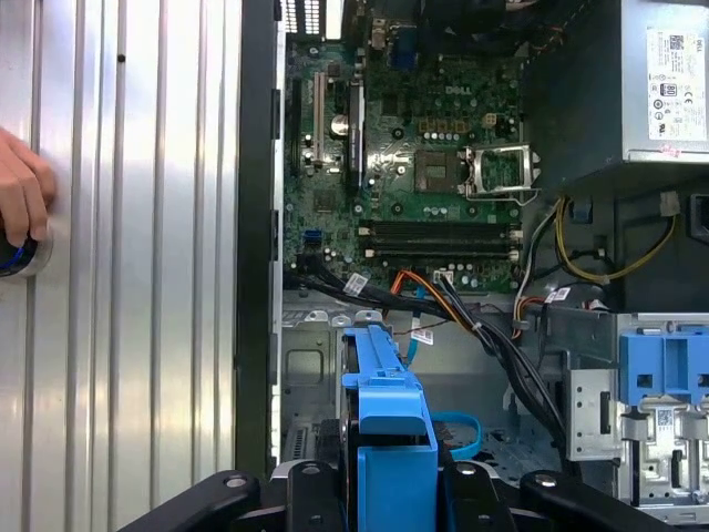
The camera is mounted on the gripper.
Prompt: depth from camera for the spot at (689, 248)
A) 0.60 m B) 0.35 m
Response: B) 0.35 m

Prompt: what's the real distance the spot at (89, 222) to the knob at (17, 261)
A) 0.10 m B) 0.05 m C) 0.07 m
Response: C) 0.07 m

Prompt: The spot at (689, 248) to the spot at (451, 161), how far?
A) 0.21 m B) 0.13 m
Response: A) 0.21 m

